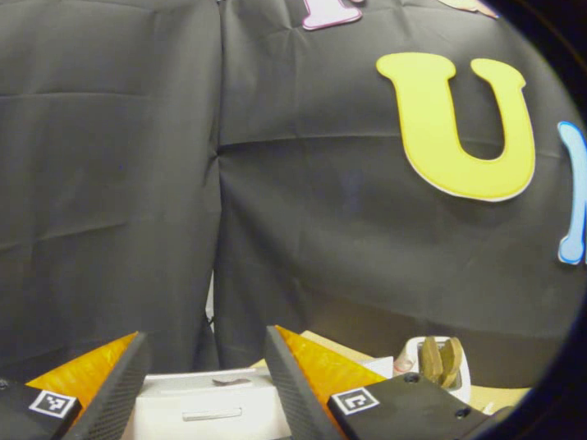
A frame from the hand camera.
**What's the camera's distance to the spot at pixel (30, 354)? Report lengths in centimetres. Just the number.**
30.1

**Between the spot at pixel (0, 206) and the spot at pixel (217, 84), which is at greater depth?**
spot at pixel (217, 84)

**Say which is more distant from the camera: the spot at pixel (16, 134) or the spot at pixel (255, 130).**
spot at pixel (255, 130)

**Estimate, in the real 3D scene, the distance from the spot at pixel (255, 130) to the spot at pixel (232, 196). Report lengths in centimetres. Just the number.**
20.0

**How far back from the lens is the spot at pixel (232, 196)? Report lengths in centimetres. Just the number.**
65.0

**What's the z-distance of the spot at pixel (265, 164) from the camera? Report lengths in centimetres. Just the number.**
58.5

